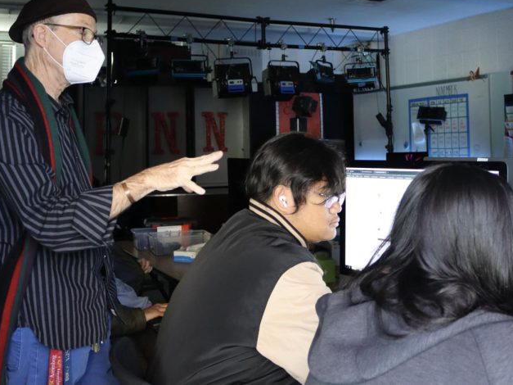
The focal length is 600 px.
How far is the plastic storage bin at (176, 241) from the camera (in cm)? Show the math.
Endpoints: (148, 240), (211, 236)
Actual size ≈ 33.8 cm
Apparent size = √((211 − 148)² + (240 − 236)²) = 63 px
Depth = focal length × actual size / apparent size = 600 × 33.8 / 63 = 321.9 cm
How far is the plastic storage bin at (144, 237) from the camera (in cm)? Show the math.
Endpoints: (131, 230), (156, 230)
Actual size ≈ 14.0 cm
Apparent size = 156 − 131 = 25 px
Depth = focal length × actual size / apparent size = 600 × 14.0 / 25 = 336.0 cm
